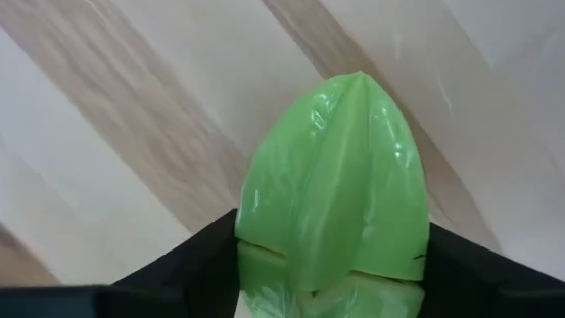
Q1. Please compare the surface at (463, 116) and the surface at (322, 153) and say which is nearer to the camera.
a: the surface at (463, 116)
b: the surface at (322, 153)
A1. b

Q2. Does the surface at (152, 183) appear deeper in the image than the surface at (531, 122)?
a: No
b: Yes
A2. b

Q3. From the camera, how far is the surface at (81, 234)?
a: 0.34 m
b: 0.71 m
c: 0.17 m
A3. c

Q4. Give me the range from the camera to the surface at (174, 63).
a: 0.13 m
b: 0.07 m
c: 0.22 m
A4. a

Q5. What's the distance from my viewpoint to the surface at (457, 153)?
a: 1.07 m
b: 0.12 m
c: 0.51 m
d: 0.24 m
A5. b

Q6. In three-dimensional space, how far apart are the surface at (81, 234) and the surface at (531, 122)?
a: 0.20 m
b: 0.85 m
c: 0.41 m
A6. a

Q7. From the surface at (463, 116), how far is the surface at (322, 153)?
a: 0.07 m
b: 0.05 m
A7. a

